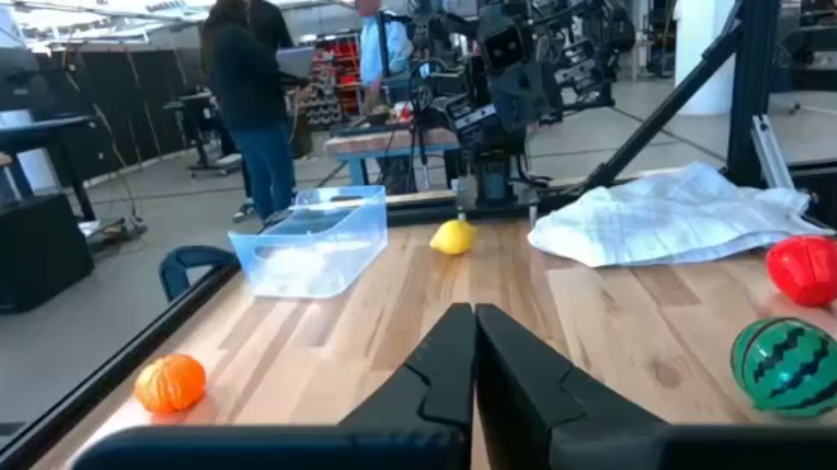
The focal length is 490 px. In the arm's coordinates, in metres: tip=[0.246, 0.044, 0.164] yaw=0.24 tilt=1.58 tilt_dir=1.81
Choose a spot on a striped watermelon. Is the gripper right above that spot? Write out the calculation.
Striped watermelon: at (789, 360)
Going straight down, the gripper lands: below the image
Error right in the image ≈ 0.188 m
Error up in the image ≈ 0.158 m
Image right, in the arm's axes = (cos(yaw), sin(yaw)) = (cos(0.24), sin(0.24)) = (0.971, 0.238)
Image up, in the arm's axes = (-sin(yaw), cos(yaw)) = (-0.238, 0.971)
Move = error right × image right + error up × image up = 0.188 × (0.971, 0.238) + 0.158 × (-0.238, 0.971) = (0.145, 0.198) m
Target = tip + move = (0.246, 0.044) + (0.145, 0.198) = (0.391, 0.242) m
Distance to move = √(0.145² + 0.198²) = 0.245 m
Lined up (within 0.02 m)? 0.245 ≥ 0.02, so no
